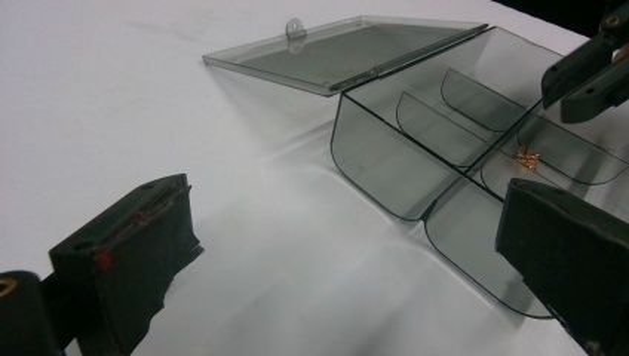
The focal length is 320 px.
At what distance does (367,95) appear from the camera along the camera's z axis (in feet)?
0.530

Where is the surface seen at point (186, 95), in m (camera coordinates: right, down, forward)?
(-0.079, -0.051, 0.201)

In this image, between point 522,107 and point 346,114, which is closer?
point 346,114

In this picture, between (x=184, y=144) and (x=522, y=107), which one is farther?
(x=522, y=107)

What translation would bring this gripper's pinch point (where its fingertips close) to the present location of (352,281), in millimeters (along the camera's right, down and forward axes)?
(6, 36, 20)

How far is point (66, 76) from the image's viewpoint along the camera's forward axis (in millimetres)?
197

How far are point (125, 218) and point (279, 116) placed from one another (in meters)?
0.142

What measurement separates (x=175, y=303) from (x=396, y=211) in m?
0.103

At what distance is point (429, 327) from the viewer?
12.4 centimetres

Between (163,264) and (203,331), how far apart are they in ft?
0.163

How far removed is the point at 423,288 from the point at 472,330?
23 millimetres

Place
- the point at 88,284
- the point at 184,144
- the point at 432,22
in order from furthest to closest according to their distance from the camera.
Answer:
the point at 432,22, the point at 184,144, the point at 88,284

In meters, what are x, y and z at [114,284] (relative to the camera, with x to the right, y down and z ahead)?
(-0.038, 0.020, 0.061)

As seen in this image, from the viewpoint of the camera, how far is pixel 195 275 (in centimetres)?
12.5

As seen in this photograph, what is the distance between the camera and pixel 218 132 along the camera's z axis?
18.2 cm

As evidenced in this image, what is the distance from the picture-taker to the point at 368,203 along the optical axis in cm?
16.2

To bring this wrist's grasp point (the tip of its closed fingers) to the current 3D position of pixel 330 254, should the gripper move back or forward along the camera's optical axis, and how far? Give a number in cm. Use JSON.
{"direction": "forward", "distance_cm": 2.7}

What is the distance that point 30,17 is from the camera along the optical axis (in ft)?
0.777

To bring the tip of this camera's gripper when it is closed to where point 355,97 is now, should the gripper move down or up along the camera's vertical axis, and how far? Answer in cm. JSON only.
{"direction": "up", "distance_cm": 4.5}

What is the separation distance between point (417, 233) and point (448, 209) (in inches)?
1.04

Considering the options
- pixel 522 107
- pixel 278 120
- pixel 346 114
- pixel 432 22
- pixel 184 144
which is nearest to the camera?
pixel 346 114

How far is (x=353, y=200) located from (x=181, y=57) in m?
0.166

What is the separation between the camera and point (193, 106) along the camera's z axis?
195 mm

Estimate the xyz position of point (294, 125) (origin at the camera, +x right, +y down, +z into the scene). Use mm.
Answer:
(-11, -32, 196)

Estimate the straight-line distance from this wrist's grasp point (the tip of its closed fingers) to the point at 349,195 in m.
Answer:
0.052

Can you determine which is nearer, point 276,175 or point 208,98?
point 276,175

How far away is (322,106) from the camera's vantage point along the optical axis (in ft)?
0.702
